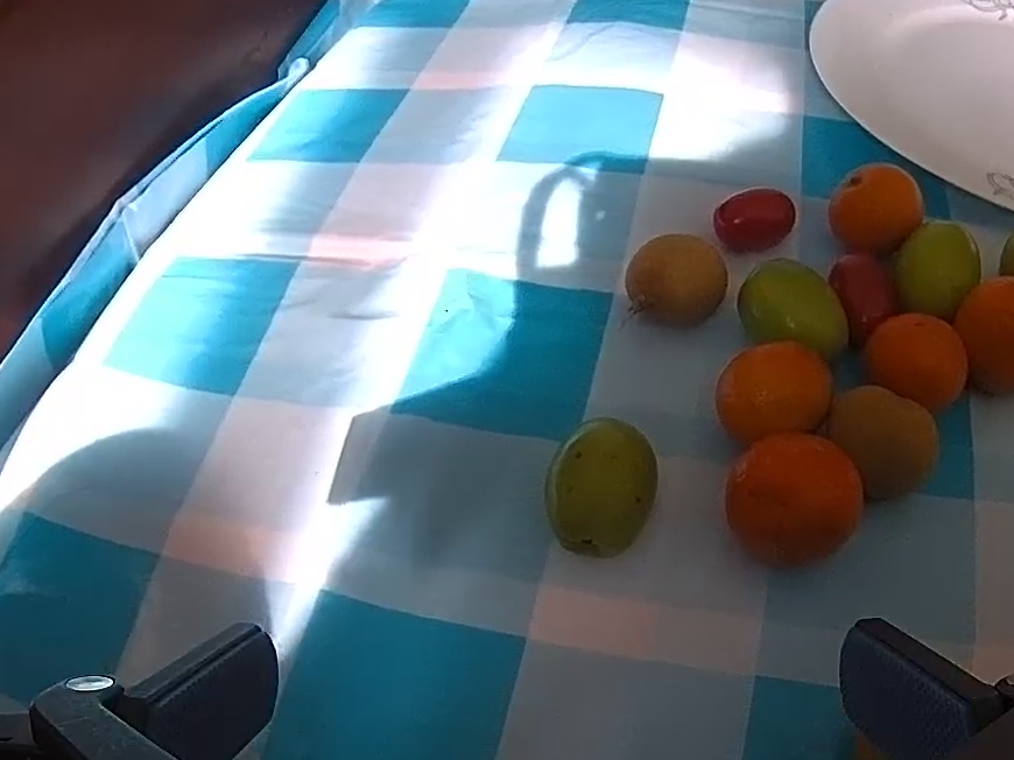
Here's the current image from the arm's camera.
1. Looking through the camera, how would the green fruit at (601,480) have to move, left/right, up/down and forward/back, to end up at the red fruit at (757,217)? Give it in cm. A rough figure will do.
Right: 5 cm; up: 8 cm; forward: 6 cm
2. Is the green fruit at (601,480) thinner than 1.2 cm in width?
Nope
